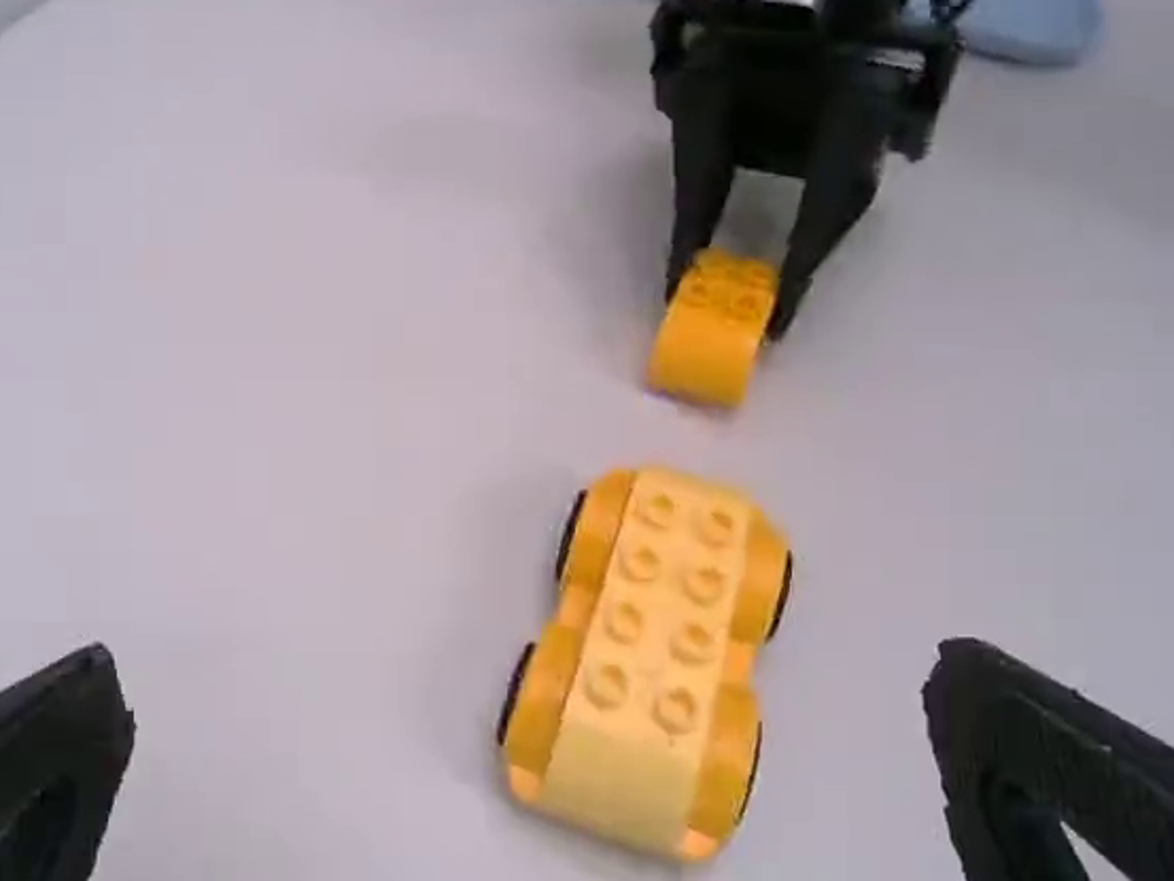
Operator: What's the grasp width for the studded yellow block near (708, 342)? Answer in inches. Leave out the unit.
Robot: 1.3
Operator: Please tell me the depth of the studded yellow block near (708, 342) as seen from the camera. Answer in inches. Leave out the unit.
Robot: 10.6
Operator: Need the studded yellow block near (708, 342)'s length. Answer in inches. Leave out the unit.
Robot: 2.0
